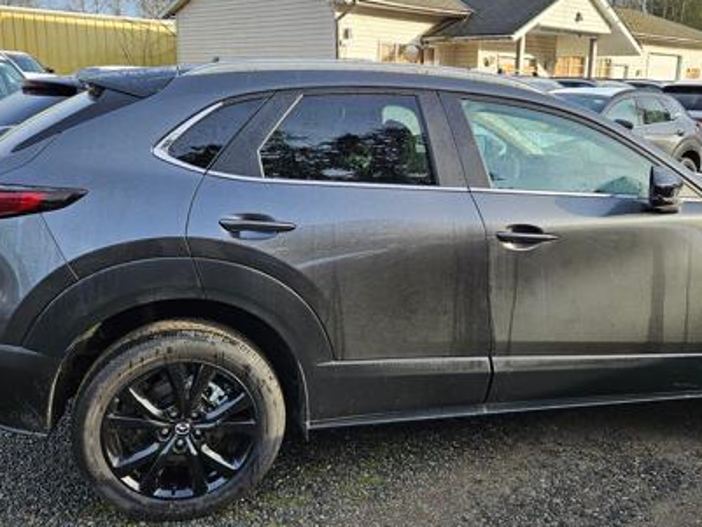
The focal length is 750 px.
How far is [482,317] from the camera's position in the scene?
10.00 ft

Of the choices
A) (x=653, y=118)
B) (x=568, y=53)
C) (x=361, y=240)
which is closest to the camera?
(x=361, y=240)

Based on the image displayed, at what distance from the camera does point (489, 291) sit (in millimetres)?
3025

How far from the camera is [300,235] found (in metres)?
2.84

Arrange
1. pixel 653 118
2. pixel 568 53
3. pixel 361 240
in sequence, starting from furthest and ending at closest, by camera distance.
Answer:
pixel 568 53 > pixel 653 118 > pixel 361 240

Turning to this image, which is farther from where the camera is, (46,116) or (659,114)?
(659,114)

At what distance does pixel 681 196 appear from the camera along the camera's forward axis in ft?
10.7

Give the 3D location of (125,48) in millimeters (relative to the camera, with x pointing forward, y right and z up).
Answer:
(28351, -8277, 7956)

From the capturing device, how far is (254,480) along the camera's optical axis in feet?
9.83

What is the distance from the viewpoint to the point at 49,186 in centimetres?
278

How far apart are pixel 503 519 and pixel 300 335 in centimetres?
109

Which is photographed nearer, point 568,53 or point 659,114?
point 659,114

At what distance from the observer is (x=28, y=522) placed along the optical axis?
298 cm

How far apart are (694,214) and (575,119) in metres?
0.68

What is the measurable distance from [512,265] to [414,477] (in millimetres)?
1043

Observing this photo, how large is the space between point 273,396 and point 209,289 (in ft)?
1.62

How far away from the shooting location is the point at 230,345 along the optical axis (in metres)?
2.89

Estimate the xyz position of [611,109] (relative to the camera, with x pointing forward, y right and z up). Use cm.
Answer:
(873, 313, 185)

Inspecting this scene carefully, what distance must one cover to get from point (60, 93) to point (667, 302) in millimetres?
3029

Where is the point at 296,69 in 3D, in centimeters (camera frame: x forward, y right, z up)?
(312, -22, 80)

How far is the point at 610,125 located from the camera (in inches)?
129

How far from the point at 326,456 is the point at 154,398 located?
3.02 feet
